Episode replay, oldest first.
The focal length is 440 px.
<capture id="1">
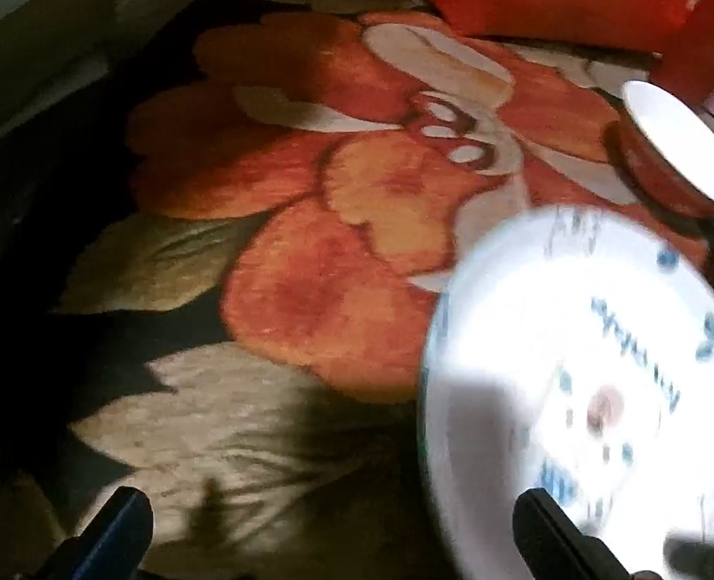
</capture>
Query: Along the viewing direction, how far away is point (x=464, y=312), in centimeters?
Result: 15.3 cm
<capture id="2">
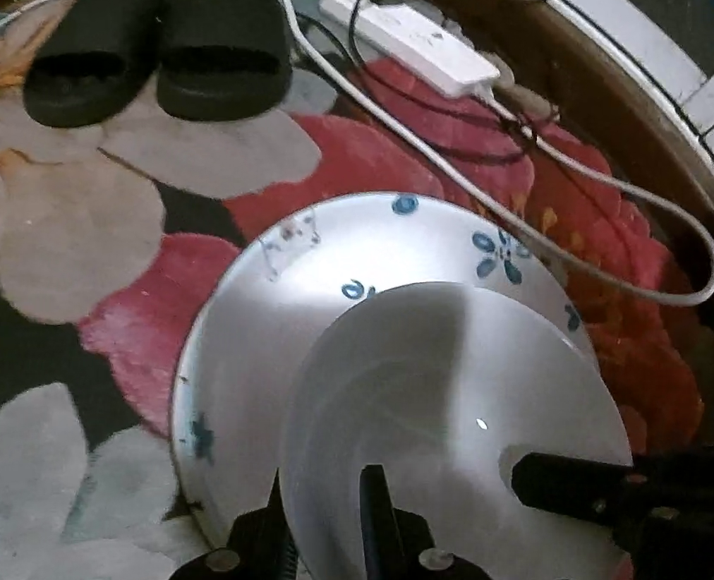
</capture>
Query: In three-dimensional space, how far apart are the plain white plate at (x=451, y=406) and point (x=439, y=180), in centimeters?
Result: 20.0 cm
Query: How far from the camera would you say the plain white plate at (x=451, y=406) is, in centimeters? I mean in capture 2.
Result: 15.1 cm
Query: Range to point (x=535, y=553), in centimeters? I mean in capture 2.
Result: 11.4 cm
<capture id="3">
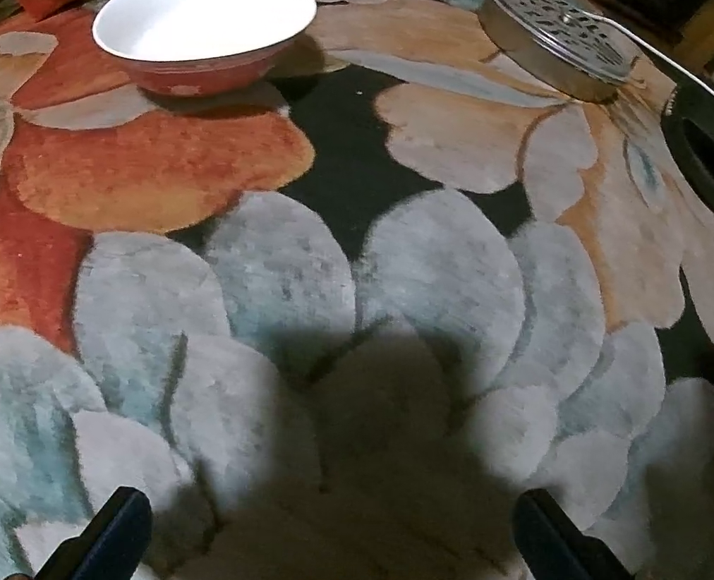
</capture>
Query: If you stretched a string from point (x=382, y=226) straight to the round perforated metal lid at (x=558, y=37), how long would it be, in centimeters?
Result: 22.6 cm
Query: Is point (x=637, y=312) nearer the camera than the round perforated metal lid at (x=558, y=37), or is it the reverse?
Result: point (x=637, y=312)
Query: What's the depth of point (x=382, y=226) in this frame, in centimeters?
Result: 20.0 cm
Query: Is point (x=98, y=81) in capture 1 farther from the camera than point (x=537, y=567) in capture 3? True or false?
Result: true
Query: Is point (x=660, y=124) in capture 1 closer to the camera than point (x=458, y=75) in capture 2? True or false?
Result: true
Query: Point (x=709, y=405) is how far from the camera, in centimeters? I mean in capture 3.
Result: 21.6 cm
